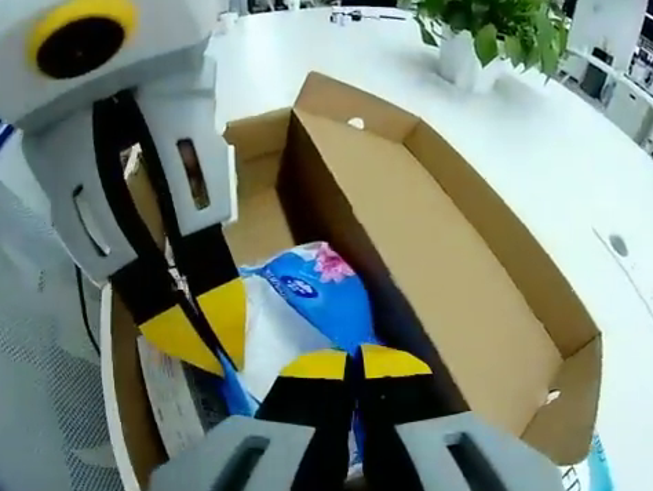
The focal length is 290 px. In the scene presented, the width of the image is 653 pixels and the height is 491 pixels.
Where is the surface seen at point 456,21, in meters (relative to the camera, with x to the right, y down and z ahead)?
(0.226, -0.398, 0.364)

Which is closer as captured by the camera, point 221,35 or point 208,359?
point 208,359

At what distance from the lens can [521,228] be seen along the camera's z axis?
0.694ft

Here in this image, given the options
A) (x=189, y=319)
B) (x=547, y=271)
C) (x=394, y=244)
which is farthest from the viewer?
(x=547, y=271)

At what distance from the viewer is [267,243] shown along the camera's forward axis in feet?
0.851

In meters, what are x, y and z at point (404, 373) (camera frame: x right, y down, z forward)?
(0.024, 0.041, 0.084)

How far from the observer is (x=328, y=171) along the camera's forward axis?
18.9 centimetres

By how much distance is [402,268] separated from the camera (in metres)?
0.147

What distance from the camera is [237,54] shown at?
0.628 m

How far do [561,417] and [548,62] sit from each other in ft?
1.879

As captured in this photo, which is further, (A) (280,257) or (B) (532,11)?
(B) (532,11)

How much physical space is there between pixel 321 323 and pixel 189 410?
0.087 m

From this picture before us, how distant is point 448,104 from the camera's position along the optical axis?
1.413 ft

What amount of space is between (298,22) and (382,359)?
3.934ft

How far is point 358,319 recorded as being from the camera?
0.148 metres

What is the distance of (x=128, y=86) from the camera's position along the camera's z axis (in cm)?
6.7

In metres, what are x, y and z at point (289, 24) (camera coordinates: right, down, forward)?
(-0.163, -0.834, 0.867)

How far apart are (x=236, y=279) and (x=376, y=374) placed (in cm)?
6.3

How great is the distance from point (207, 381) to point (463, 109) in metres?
0.517

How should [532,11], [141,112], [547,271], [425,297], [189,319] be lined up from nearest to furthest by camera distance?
[141,112], [189,319], [425,297], [547,271], [532,11]

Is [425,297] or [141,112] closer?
[141,112]

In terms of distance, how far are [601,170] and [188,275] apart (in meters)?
0.613

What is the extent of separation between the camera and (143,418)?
4.38 inches
